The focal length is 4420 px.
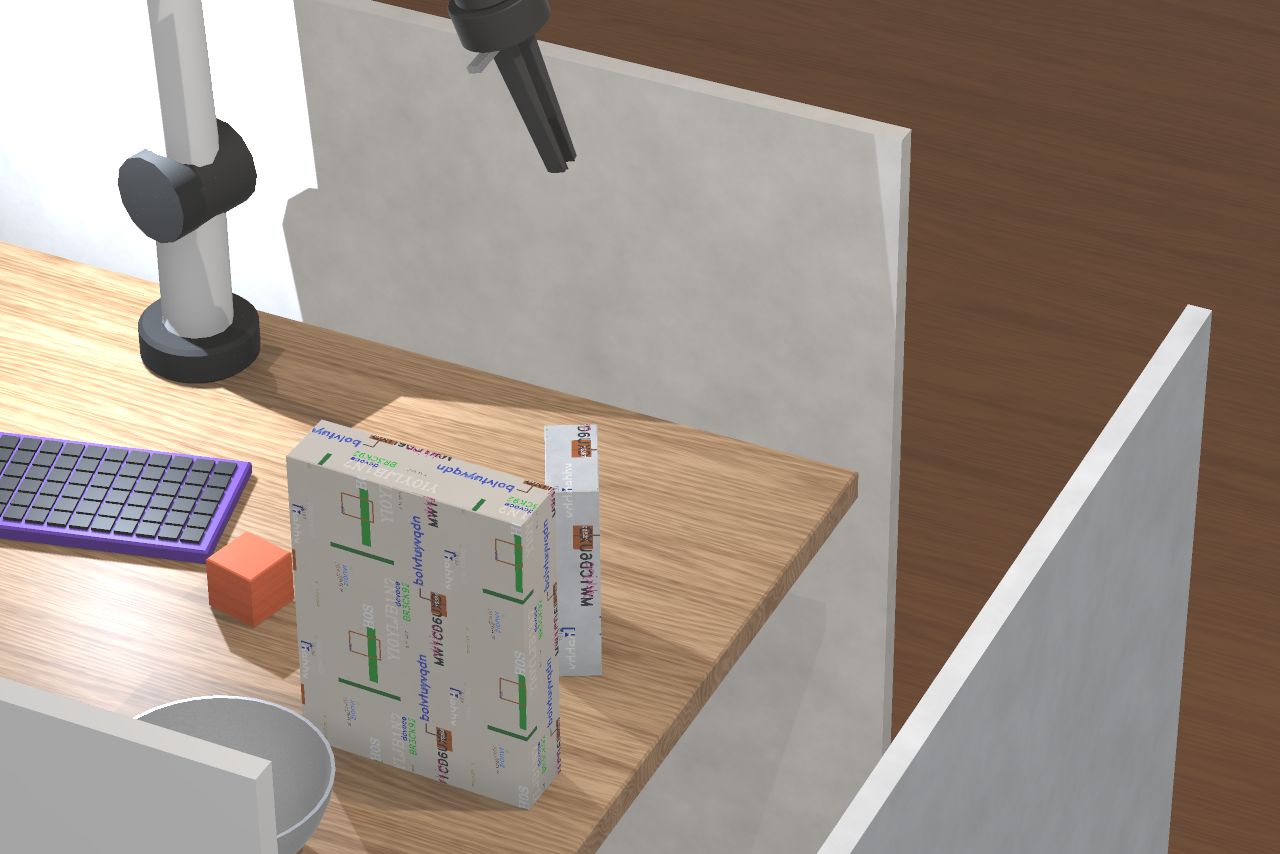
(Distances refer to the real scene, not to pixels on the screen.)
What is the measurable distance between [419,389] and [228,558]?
33.9 centimetres

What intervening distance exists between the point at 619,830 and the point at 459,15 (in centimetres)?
107.5

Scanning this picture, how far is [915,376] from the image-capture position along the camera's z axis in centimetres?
511.9

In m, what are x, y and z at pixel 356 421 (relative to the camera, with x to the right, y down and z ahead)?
(-0.242, -0.005, 3.772)

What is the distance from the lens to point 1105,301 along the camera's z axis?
17.206 feet

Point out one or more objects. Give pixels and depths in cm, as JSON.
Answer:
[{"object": "box", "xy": [576, 545], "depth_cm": 341.0}]

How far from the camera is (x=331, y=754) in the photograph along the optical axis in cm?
329.5

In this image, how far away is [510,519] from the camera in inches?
126.07

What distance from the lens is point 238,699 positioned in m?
3.350

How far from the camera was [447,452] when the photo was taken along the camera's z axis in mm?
3734

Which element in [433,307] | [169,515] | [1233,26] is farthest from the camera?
[1233,26]

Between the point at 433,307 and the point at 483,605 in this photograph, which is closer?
the point at 483,605

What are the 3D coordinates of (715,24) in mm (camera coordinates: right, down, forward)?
(99, -527, 5783)

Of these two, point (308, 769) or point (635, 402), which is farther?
point (635, 402)

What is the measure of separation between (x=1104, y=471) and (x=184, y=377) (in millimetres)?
903

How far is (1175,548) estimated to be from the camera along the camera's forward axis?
11.669 feet

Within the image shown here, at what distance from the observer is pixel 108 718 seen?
2.786 meters

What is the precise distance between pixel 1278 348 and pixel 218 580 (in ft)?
6.443
